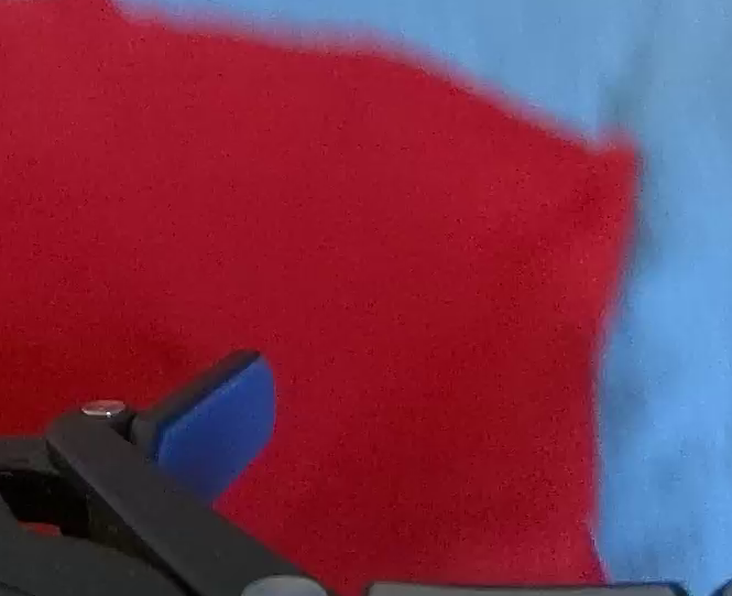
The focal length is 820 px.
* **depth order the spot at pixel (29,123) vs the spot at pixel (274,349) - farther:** the spot at pixel (29,123)
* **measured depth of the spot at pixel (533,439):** 163mm
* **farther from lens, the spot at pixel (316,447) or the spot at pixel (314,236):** the spot at pixel (314,236)
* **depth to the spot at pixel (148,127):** 230mm
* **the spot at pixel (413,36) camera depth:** 254mm
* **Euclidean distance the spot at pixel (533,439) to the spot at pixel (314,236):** 74mm
